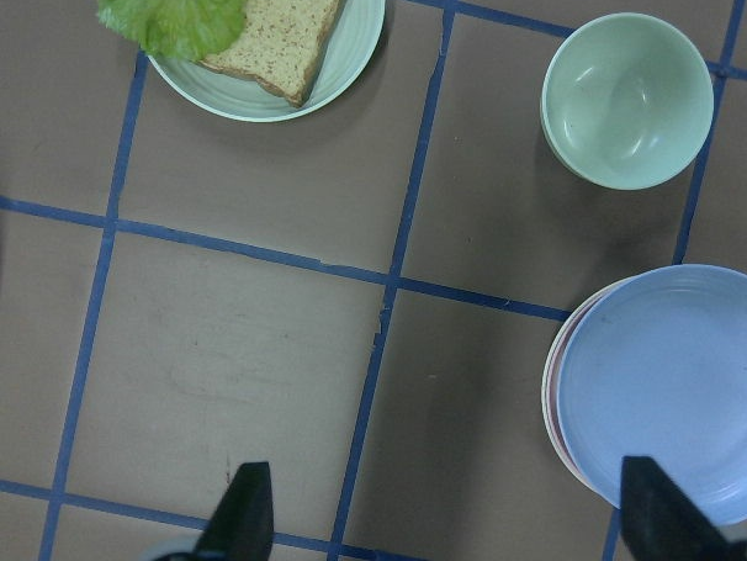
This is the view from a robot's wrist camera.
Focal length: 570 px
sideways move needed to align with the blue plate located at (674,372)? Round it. Close to 9 in right.
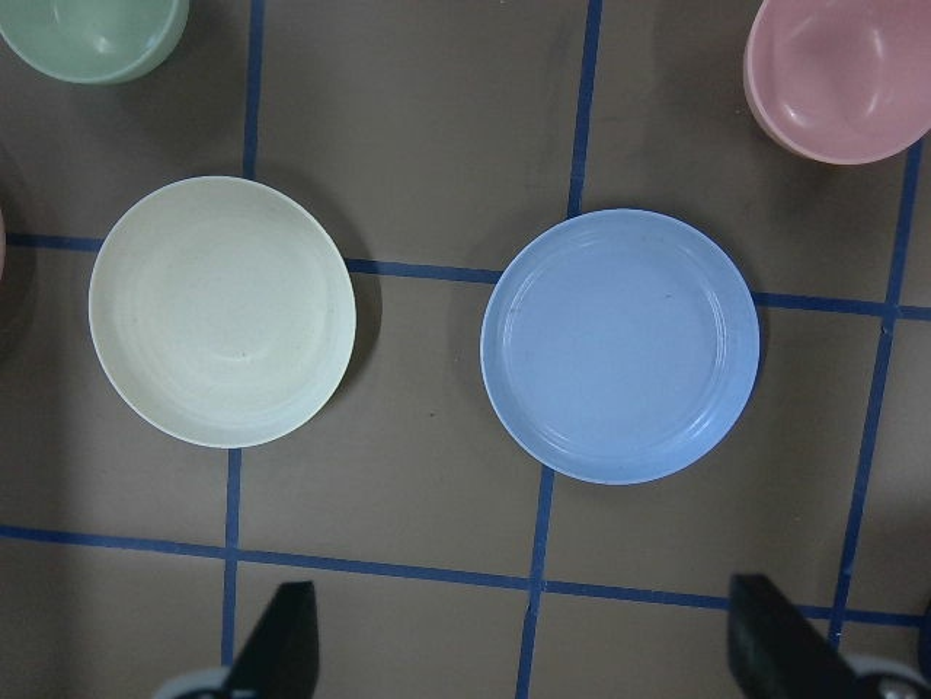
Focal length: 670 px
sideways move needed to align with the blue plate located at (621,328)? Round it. Close to 4 in right.
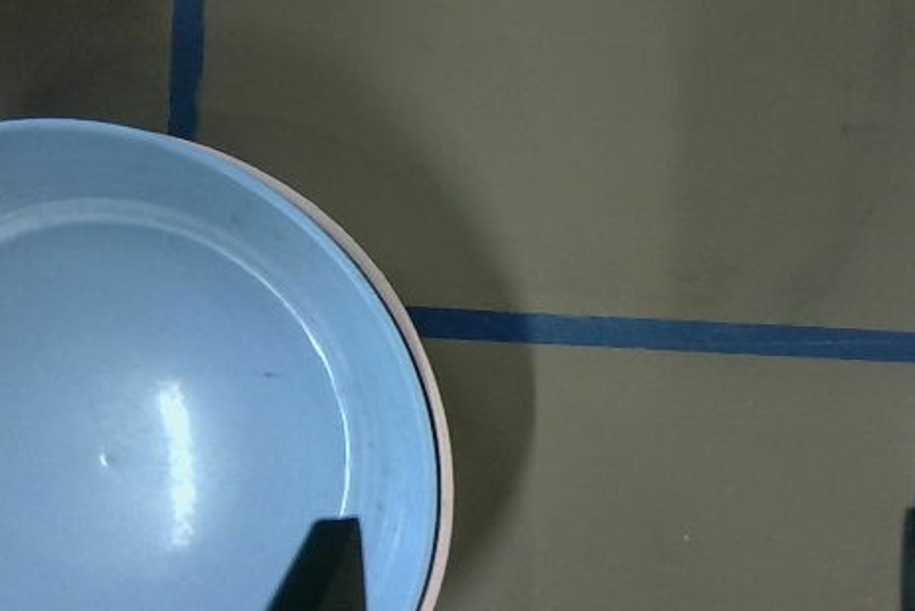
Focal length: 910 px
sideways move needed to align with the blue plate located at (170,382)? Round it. Close to 5 in left.
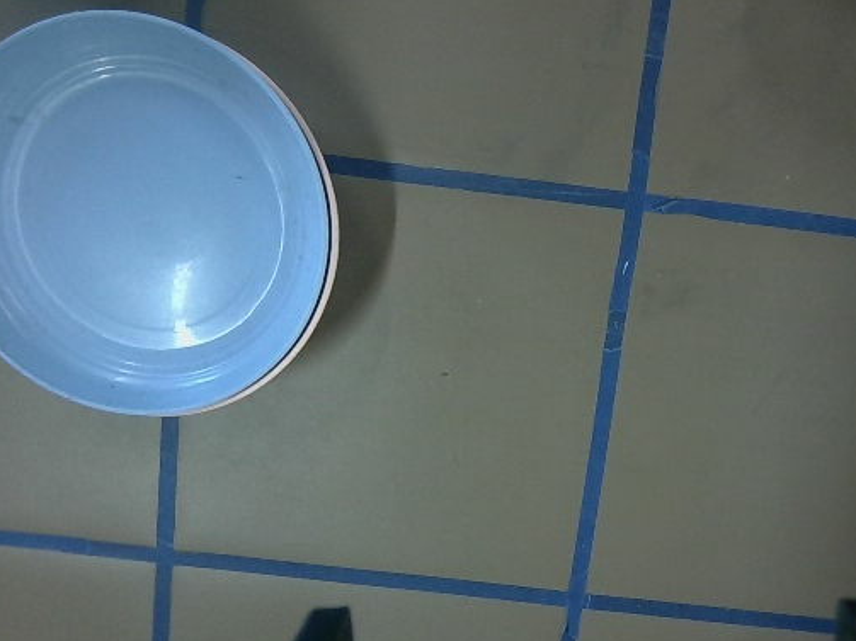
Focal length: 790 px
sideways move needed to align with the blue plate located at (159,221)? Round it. Close to 8 in left.
